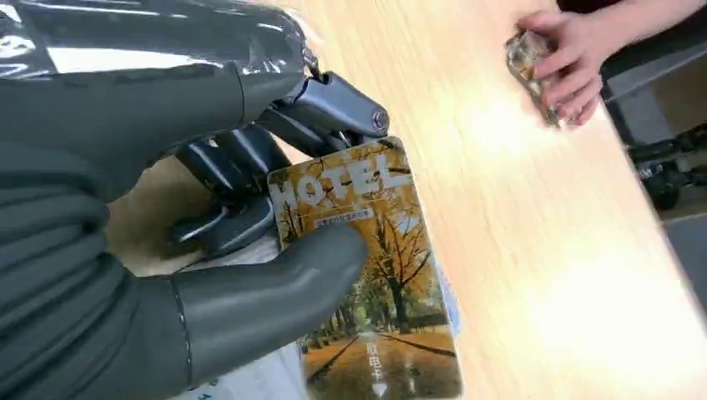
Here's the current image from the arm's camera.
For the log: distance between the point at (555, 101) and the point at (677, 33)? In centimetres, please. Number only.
47
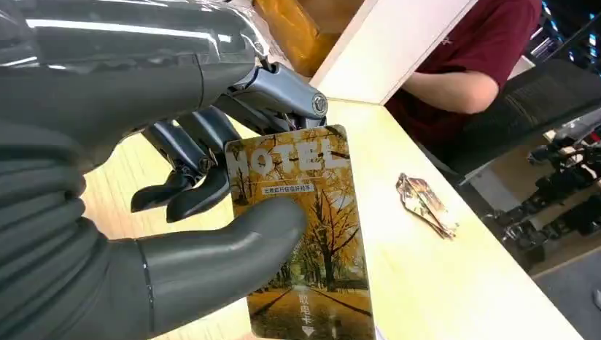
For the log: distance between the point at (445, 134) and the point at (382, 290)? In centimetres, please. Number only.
65
